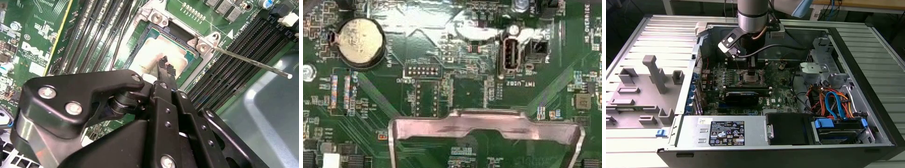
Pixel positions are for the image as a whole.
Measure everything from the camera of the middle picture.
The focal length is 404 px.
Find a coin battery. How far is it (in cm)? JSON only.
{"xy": [360, 40], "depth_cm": 17.6}
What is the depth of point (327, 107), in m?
0.180
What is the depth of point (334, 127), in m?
0.180
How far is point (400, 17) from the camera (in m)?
0.182
